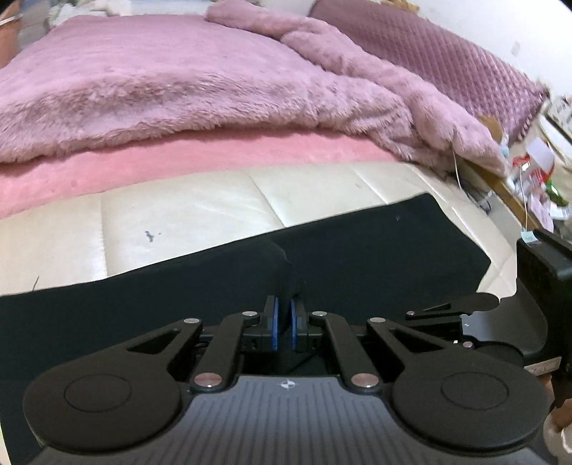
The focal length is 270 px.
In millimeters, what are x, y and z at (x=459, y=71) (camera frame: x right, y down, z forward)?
(929, -899, 985)

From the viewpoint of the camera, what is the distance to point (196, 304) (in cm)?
21.4

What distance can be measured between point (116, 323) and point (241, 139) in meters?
0.321

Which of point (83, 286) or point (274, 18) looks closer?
point (83, 286)

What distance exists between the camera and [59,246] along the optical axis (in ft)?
0.677

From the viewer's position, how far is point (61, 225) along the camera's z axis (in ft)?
0.729

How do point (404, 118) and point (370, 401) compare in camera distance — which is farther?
point (404, 118)

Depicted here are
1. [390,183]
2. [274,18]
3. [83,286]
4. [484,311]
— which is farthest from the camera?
[274,18]

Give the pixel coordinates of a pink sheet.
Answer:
(215, 154)

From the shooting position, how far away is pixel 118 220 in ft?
0.825

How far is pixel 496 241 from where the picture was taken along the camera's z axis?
1.556 ft

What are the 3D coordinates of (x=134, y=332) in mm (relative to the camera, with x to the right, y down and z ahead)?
(-122, 75, 181)

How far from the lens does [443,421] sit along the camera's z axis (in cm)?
4.0

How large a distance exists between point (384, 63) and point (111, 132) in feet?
2.272

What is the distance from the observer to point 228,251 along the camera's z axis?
261 millimetres

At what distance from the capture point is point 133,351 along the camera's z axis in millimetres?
71

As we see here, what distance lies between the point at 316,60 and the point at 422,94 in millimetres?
482

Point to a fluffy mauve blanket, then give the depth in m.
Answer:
[179, 82], 0.311 m

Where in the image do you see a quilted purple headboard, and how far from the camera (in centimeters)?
[447, 54], 101.0 centimeters

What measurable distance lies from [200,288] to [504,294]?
501mm
